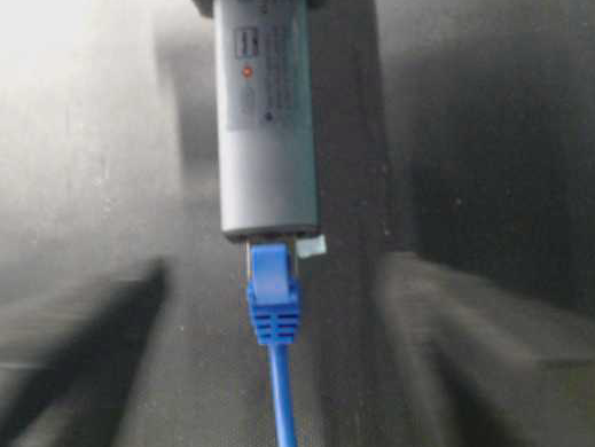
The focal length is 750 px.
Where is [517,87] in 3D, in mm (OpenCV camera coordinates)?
(60, -37, 207)

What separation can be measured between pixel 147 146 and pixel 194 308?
50 mm

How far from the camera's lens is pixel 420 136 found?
0.687 feet

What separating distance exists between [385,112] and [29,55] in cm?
10.9

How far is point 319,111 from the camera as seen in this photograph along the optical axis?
213 mm

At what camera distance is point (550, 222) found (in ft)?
0.67

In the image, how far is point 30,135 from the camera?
22.3cm

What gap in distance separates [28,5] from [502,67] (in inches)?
5.58

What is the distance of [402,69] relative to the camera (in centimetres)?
21.1

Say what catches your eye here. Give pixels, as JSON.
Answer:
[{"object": "LAN cable", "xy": [272, 297]}]

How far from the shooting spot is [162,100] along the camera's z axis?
0.718ft

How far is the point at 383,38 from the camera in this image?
8.36 inches

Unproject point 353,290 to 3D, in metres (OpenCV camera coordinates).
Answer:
(0.016, 0.019, 0.206)

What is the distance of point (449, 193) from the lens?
0.21 meters

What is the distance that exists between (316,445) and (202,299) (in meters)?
0.05
